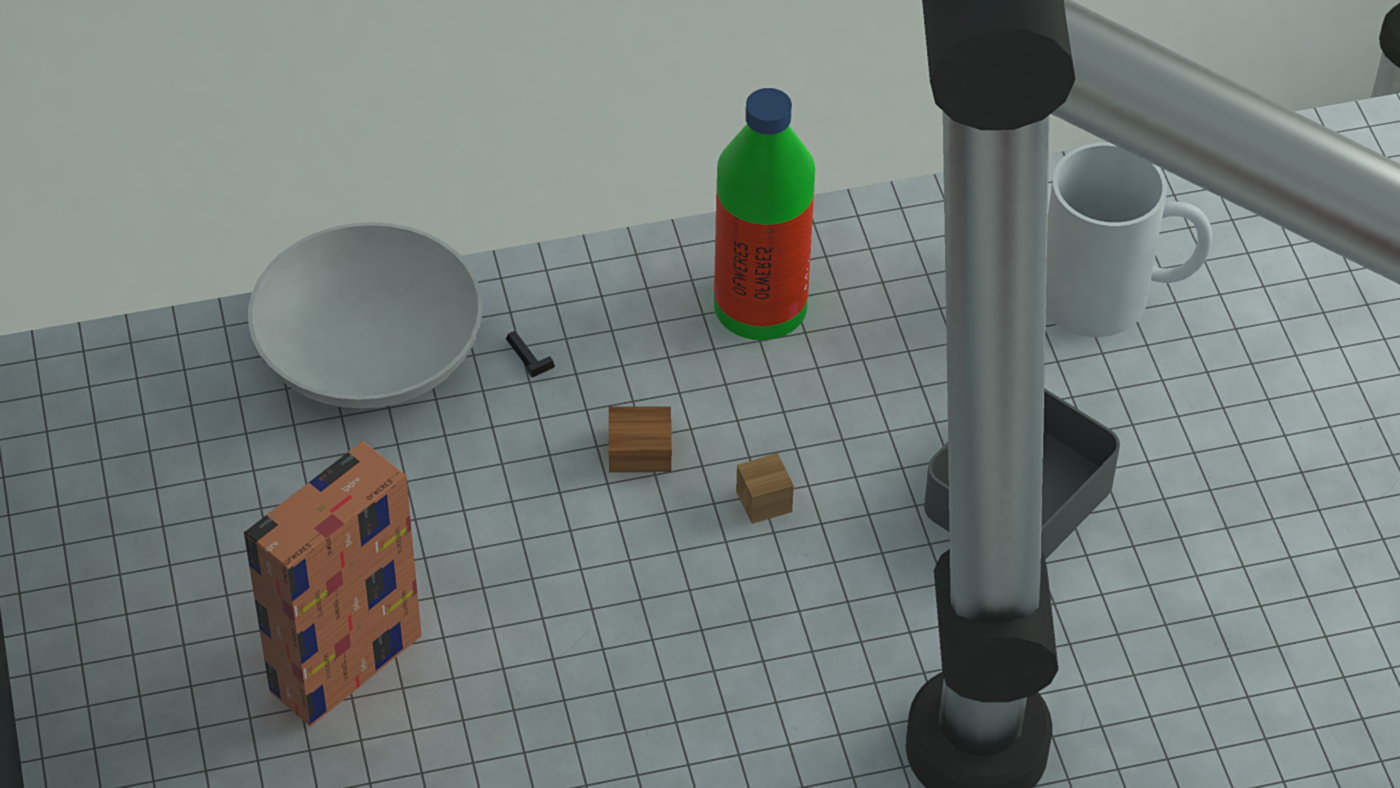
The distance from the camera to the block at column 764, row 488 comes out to 211 cm.
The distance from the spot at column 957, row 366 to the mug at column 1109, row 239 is 48 cm.
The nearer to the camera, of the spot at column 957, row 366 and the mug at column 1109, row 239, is the spot at column 957, row 366.
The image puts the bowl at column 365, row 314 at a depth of 223 cm.
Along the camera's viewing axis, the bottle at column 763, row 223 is 213 cm out.
